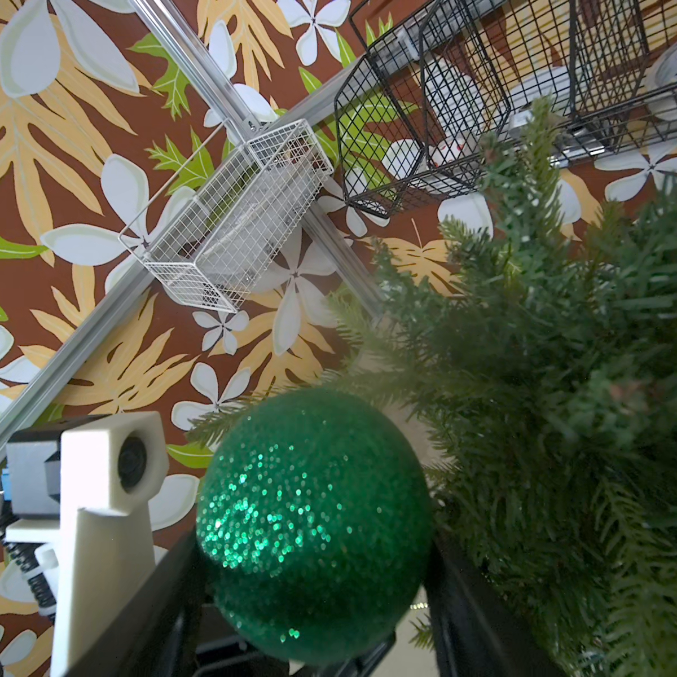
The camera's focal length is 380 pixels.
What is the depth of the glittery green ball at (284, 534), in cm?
8.3
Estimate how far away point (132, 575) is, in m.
0.154
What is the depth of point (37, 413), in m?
0.471
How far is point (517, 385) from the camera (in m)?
0.159
